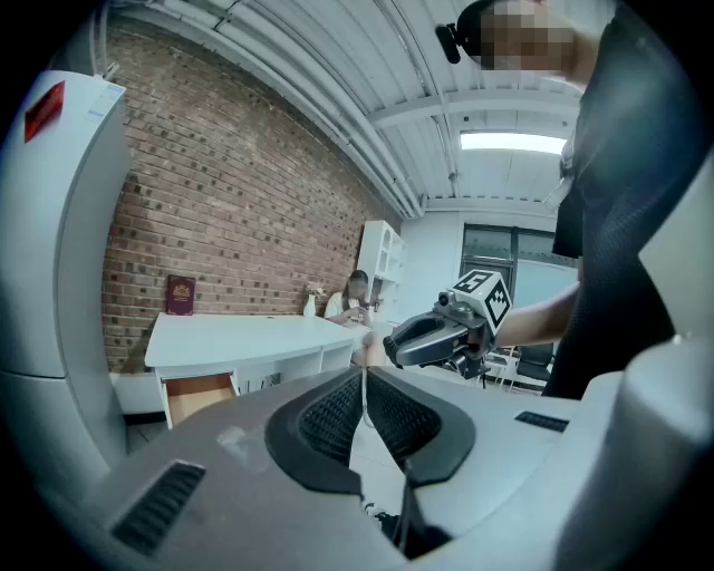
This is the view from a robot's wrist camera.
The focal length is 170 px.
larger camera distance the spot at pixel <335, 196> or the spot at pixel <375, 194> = the spot at pixel <375, 194>
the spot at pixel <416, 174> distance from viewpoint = 2.18 meters
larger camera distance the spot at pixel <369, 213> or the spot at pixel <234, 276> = the spot at pixel <369, 213>
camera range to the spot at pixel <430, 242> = 2.77 meters
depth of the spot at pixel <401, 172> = 1.75 meters
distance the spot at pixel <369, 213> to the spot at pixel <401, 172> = 0.65 meters
